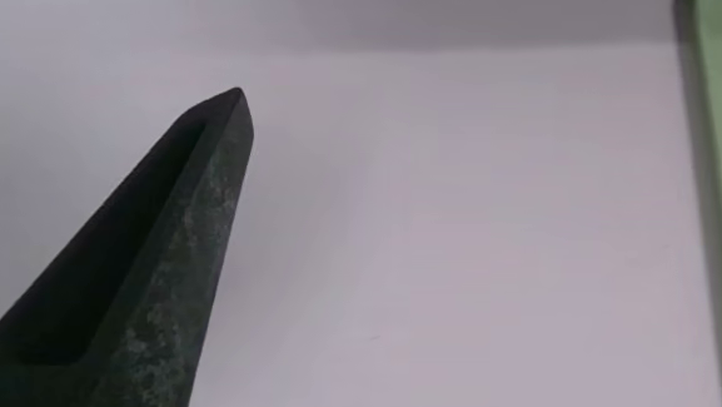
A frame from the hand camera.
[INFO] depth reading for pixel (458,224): 0.36 meters.
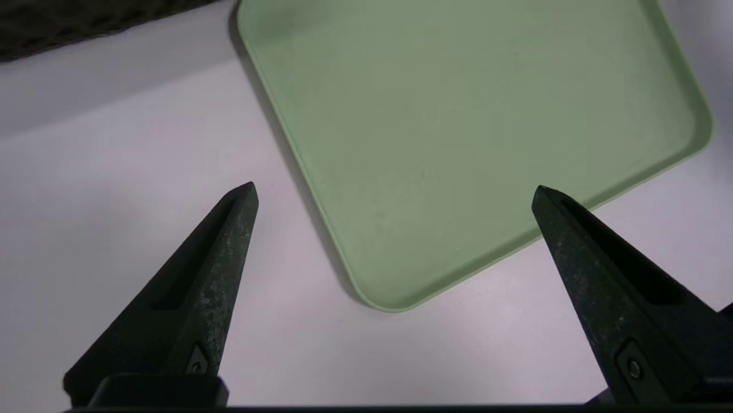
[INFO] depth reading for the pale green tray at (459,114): 0.31 meters.
